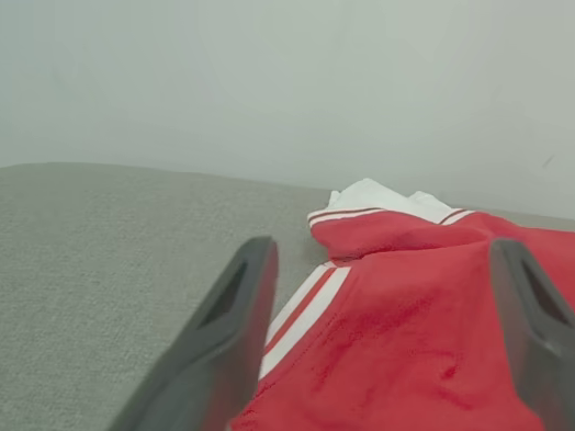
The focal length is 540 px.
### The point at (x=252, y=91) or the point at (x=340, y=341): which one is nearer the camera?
The point at (x=340, y=341)

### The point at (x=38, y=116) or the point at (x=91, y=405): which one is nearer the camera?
The point at (x=91, y=405)

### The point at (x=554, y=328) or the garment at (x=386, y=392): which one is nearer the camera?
The point at (x=554, y=328)

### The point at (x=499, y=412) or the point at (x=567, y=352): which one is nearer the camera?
The point at (x=567, y=352)

